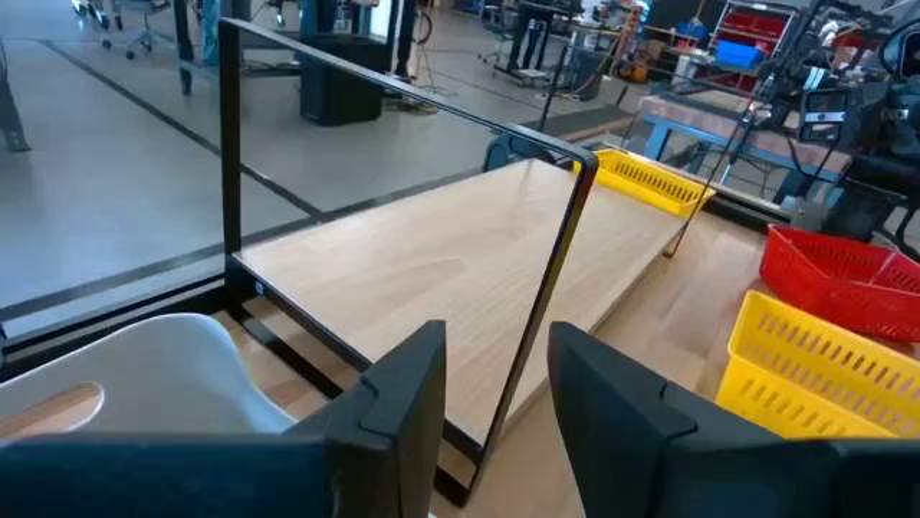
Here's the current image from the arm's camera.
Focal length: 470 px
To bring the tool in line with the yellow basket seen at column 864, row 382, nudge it right.
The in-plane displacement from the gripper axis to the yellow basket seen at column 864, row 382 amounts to 0.28 m to the right and 0.14 m down.
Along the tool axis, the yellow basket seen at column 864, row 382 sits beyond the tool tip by 0.19 m.
